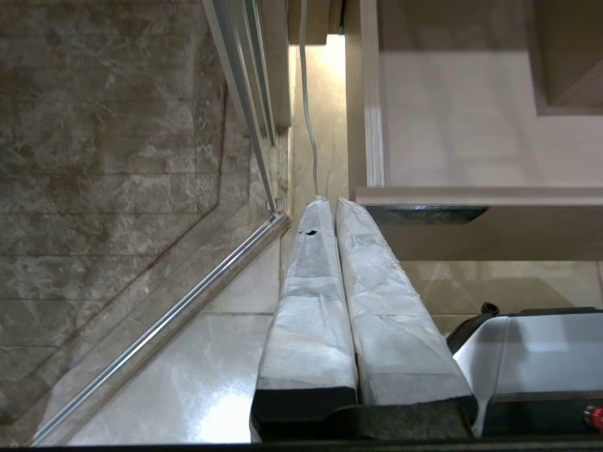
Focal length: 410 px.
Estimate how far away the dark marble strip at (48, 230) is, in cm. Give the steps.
Physical span ~ 6.7 cm
Edge pixels: (48, 214), (48, 255)
Span in the image = 255 - 214 = 41 px
Depth = focal length * physical span / span in the image = 410 * 6.7 / 41 = 67.0 cm
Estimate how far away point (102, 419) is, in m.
0.600
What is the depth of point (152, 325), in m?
0.609
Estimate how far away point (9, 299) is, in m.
0.631
